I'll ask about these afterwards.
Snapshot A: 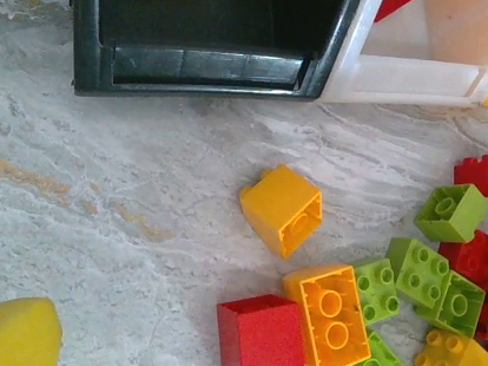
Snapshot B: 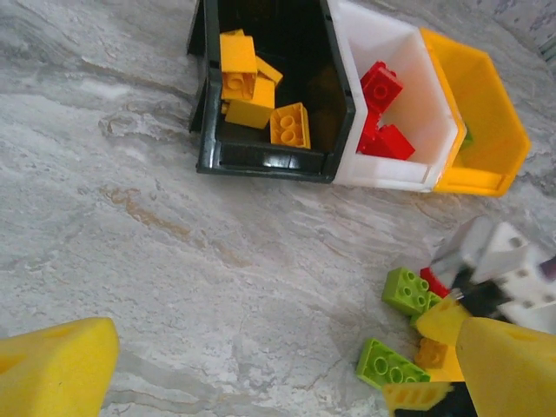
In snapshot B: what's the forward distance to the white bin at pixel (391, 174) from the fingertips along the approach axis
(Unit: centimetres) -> 24.1 cm
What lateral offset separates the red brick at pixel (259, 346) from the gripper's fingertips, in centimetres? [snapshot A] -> left by 1.3 cm
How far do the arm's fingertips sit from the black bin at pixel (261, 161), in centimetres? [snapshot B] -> 19.4 cm
